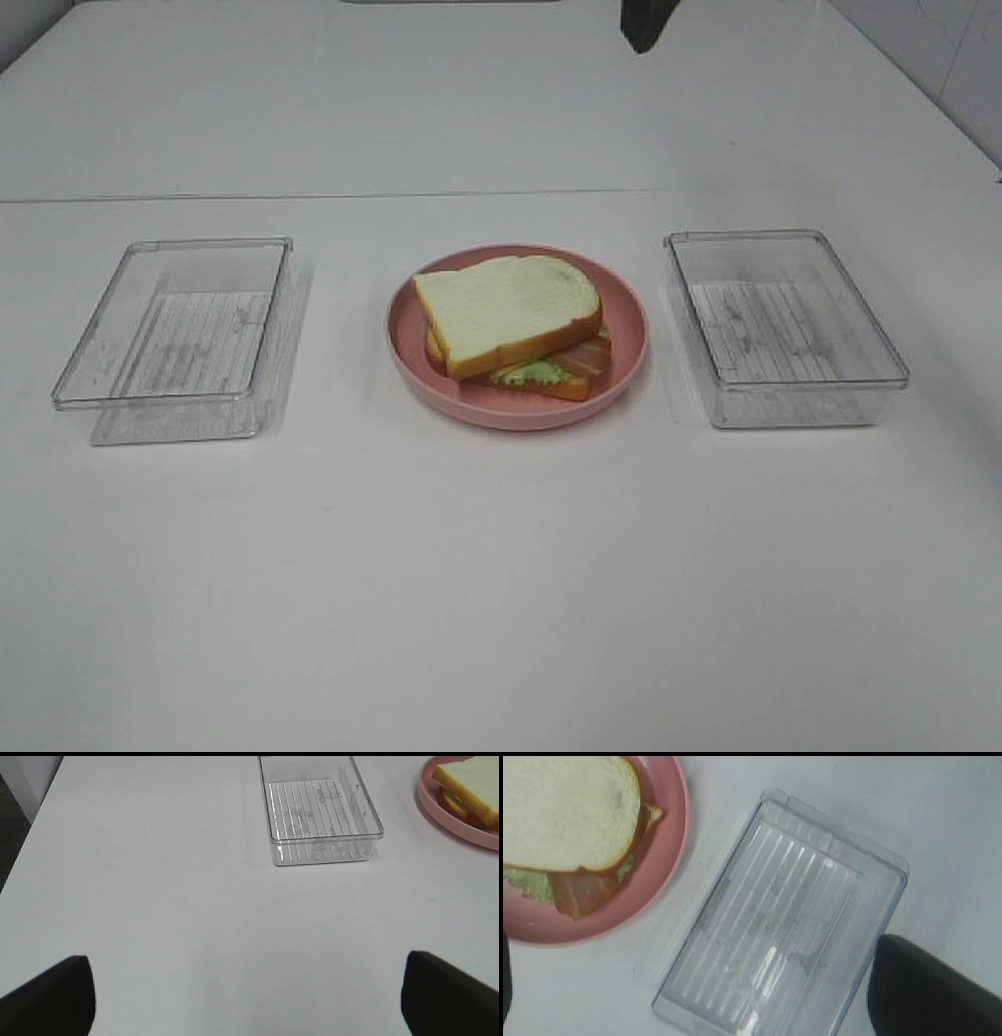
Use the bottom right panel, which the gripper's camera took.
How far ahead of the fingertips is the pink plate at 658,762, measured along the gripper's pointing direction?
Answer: About 0.290 m.
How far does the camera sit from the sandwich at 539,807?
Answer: Around 0.338 m.
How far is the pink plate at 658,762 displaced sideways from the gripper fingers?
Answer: It's 0.022 m to the left.
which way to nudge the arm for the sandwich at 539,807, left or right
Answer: It's left for the sandwich at 539,807.
